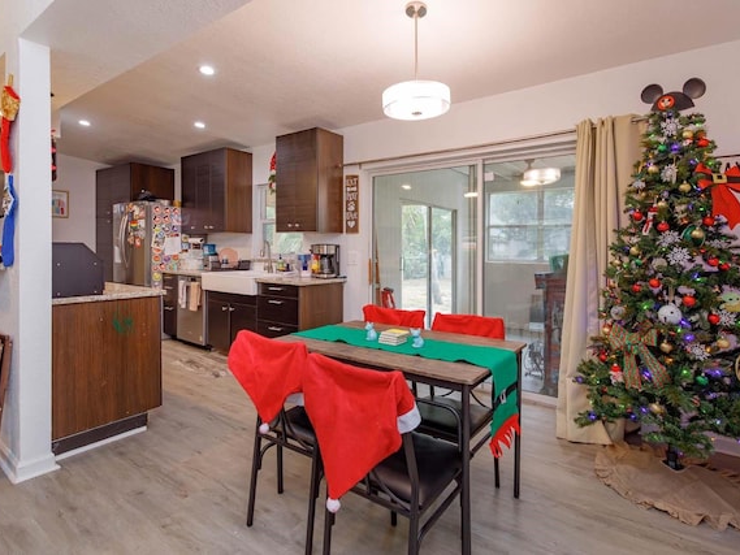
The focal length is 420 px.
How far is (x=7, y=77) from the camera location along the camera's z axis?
2377mm

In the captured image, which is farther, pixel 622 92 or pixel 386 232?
pixel 386 232

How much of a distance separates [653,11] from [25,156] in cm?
352

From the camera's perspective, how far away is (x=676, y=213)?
2.25 m

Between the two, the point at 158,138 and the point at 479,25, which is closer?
the point at 479,25

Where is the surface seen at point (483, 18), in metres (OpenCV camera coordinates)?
(0.65, -1.49, 2.41)

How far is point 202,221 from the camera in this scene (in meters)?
5.62

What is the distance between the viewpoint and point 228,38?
2.67 meters

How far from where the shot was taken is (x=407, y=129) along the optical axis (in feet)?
13.3

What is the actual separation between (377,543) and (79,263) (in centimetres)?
234

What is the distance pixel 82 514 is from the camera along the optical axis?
2033 millimetres

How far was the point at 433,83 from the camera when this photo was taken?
6.91ft

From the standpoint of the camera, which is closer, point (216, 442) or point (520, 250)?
point (216, 442)

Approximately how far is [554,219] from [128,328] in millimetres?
3262

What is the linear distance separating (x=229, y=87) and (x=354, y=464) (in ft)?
10.5

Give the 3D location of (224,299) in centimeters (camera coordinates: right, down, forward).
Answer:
(-167, 25, 488)

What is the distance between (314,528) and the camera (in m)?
1.82

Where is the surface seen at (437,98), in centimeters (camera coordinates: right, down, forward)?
(34, -91, 213)

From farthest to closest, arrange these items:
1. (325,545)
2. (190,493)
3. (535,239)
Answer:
(535,239) → (190,493) → (325,545)

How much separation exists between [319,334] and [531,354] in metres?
2.12

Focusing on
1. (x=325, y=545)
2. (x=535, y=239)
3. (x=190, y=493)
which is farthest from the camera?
(x=535, y=239)

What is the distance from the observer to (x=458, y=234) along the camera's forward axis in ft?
12.9

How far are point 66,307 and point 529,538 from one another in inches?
108
